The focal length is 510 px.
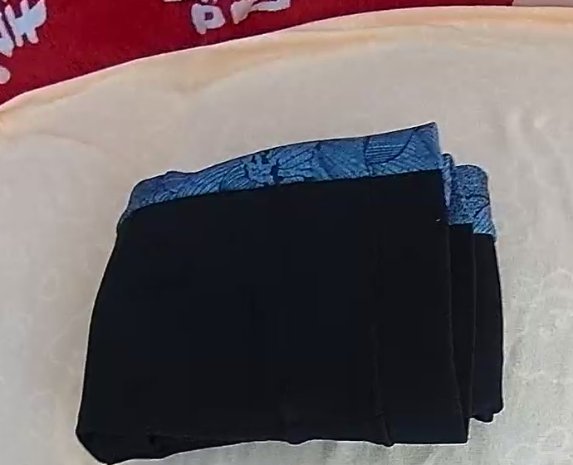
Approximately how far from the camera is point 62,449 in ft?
1.410

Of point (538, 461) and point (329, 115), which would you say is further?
point (329, 115)

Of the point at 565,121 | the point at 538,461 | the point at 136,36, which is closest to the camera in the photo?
the point at 538,461

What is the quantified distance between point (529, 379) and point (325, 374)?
0.139 m

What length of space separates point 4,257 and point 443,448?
52.3 centimetres

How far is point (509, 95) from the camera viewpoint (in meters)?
0.404

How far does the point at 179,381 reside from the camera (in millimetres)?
317

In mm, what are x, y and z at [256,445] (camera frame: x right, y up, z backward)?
(-26, -153, -351)

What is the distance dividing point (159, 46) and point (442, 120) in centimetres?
34.8

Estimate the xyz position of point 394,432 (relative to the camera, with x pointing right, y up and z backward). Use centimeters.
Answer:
(5.7, -10.7, -25.6)

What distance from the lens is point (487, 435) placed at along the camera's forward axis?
294 millimetres

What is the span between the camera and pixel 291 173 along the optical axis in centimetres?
34.4

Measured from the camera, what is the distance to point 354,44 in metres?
0.479

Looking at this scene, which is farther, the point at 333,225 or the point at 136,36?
the point at 136,36

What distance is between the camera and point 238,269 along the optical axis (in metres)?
0.330

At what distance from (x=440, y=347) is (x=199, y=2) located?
0.442m

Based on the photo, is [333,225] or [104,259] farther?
[104,259]

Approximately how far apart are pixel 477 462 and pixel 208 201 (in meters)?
0.257

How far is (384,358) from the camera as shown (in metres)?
0.270

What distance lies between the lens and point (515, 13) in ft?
1.416

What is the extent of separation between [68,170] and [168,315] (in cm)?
32.5

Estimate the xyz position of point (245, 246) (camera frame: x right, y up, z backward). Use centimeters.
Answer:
(-2.7, -0.8, -33.5)

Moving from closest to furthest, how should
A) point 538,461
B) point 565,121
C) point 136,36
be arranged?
1. point 538,461
2. point 565,121
3. point 136,36
